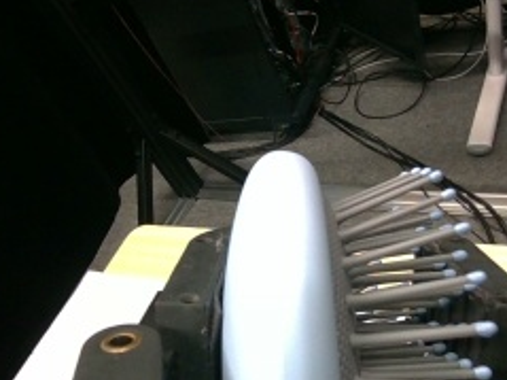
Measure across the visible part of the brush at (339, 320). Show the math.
Physical span ≈ 4.5 cm
Edges: (223, 320), (493, 320)
Span in the image = 493 - 223 = 270 px
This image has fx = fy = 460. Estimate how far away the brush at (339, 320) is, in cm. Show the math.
Distance from the camera = focal length * physical span / span in the image = 460 * 4.5 / 270 = 7.7 cm
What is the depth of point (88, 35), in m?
1.26
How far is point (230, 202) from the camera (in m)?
1.67
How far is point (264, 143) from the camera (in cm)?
175.5
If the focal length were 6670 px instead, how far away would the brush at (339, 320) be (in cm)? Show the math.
Distance from the camera = focal length * physical span / span in the image = 6670 * 4.5 / 270 = 111.2 cm
